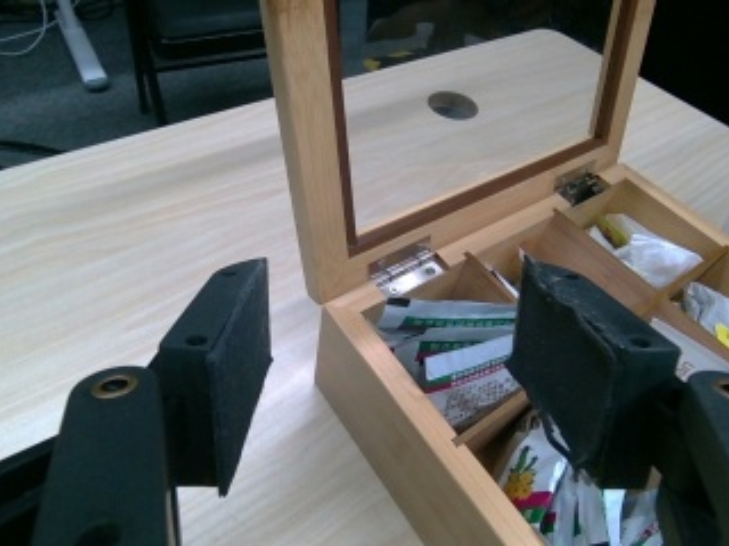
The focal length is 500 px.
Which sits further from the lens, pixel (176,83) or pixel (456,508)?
Pixel (176,83).
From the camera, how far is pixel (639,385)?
0.071 meters.
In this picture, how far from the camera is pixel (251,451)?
0.248 meters.
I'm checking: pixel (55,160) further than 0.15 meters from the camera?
Yep.
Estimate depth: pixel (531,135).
0.275 meters.
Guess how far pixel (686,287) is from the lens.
0.274 meters.
